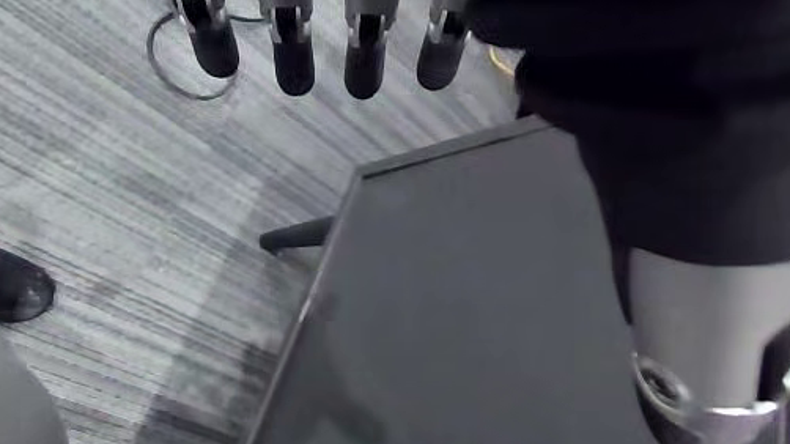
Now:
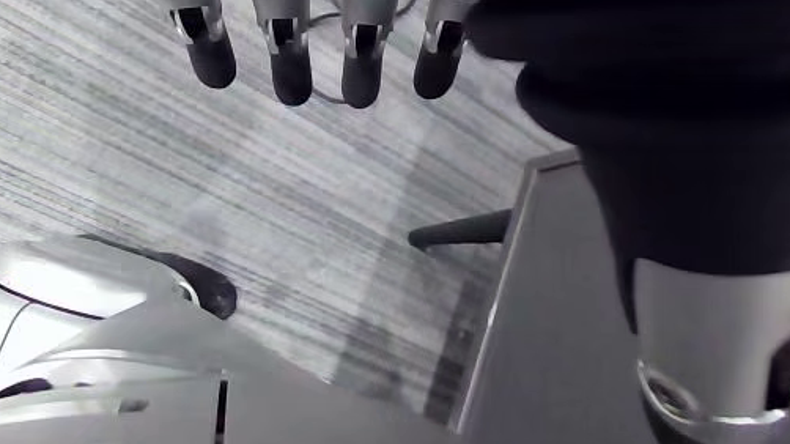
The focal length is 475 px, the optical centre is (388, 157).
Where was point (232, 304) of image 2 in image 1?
[47, 299]
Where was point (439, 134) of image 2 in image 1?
[303, 140]
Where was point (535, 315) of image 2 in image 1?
[342, 304]
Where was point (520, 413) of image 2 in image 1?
[312, 395]
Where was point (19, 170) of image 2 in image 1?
out of view
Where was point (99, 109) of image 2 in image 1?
out of view
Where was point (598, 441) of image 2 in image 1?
[366, 412]
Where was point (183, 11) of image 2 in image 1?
on the gripper
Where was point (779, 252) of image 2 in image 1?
on the gripper
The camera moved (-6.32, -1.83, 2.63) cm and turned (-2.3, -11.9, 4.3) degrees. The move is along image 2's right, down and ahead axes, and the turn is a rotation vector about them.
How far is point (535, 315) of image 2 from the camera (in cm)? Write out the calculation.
In image 1: (342, 304)
Lens distortion: small
Without the rotation = (342, 304) rotated by (2.3, 11.9, -4.3) degrees = (451, 283)
Disparity in x = 451 - 535 = -84 px
Pixels from centre = 451 - 388 = 63 px
Depth = (focal length * move right - pixels from centre * move ahead) / disparity = (475 * (-6.32) - 63 * 2.63) / (-84) = (-3002 - 165.69) / (-84) = -3167.69 / (-84) = 37.7 cm
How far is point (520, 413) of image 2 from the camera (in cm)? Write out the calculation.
In image 1: (312, 395)
Lens distortion: small
Without the rotation = (312, 395) rotated by (2.3, 11.9, -4.3) degrees = (429, 371)
Disparity in x = 429 - 520 = -91 px
Pixels from centre = 429 - 388 = 41 px
Depth = (focal length * move right - pixels from centre * move ahead) / disparity = (475 * (-6.32) - 41 * 2.63) / (-91) = (-3002 - 107.83) / (-91) = -3109.83 / (-91) = 34.2 cm
